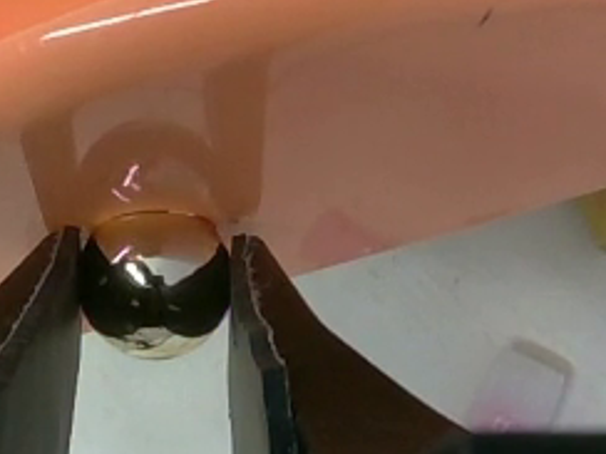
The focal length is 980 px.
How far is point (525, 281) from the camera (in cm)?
31.9
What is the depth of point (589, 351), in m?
0.301
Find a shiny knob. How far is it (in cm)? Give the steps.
Location: (157, 266)
Endpoints: (155, 212), (155, 358)
Size in the image = 358 - 212 = 146 px
True size ~ 2.2 cm
Depth = focal length * true size / size in the image = 980 * 2.2 / 146 = 14.8 cm
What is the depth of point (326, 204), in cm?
14.3
